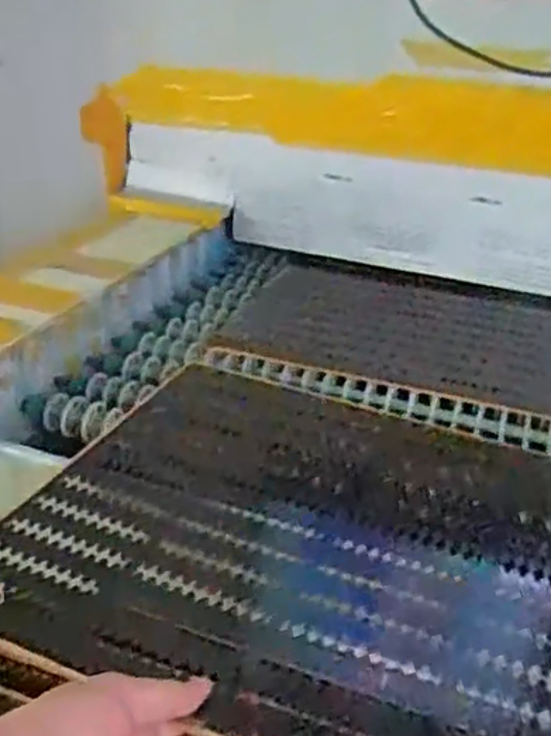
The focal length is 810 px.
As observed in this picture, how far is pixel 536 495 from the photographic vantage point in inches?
27.95

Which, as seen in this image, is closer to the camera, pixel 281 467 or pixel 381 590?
pixel 381 590

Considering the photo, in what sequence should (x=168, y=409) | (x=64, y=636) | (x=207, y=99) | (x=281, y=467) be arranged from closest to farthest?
(x=64, y=636), (x=281, y=467), (x=168, y=409), (x=207, y=99)

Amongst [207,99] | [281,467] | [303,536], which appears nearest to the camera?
[303,536]

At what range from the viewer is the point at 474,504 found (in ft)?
2.29

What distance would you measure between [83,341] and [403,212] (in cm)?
47.3

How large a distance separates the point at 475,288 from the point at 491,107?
23.7cm

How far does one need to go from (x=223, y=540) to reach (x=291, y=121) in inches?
26.32

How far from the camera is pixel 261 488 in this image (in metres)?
0.71

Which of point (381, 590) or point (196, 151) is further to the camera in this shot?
point (196, 151)

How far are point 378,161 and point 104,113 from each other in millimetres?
418

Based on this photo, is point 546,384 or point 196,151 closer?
point 546,384

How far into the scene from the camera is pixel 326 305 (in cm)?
107.7

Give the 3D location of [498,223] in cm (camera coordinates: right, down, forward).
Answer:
(29.4, -19.1, 105.5)

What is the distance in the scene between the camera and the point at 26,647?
0.55 m

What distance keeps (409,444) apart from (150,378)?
0.28 metres

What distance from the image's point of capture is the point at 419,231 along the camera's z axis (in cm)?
110.4

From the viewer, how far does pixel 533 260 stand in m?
1.06

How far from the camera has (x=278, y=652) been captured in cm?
54.3

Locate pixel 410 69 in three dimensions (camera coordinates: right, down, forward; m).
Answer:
(0.174, -0.384, 1.016)

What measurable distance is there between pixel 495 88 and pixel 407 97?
112mm

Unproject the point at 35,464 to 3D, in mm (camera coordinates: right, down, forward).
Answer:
(-223, 88, 766)

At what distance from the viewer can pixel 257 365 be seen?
90.0 centimetres
